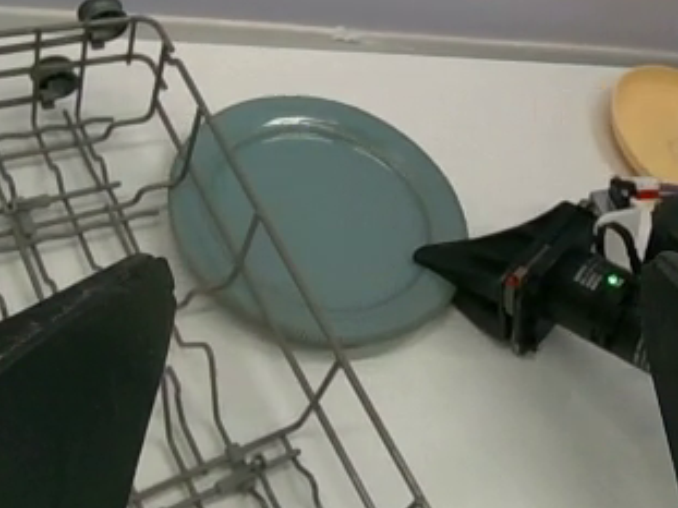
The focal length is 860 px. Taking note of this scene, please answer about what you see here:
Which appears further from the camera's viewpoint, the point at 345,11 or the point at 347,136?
the point at 345,11

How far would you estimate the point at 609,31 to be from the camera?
846mm

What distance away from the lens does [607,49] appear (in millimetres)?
865

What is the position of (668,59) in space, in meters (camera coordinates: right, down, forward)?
(0.367, -0.216, 0.902)

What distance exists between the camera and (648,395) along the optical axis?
0.626m

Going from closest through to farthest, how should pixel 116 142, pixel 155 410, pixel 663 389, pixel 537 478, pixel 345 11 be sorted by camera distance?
pixel 663 389 < pixel 155 410 < pixel 537 478 < pixel 116 142 < pixel 345 11

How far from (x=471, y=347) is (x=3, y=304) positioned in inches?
11.87

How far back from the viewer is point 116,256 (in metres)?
0.566

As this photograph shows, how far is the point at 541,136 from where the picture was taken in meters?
0.762

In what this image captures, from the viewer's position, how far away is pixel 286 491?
1.675 ft

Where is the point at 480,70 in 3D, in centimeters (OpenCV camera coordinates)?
(13.5, -17.4, 79.3)

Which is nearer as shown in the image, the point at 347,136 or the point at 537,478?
the point at 537,478

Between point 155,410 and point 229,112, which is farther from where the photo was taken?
point 229,112

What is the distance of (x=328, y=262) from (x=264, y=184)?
3.02 inches

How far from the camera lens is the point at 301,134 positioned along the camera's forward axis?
0.664 meters

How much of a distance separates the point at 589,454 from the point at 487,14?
421 mm

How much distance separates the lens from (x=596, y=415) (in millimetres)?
602

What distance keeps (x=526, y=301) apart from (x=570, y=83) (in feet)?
1.123

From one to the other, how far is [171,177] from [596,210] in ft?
0.996

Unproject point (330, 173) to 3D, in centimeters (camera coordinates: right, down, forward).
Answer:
(-0.6, -6.2, 65.1)

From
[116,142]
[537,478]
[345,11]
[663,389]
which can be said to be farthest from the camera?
[345,11]

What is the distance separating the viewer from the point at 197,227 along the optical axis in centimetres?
57.7

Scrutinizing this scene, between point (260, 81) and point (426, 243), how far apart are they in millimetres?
196
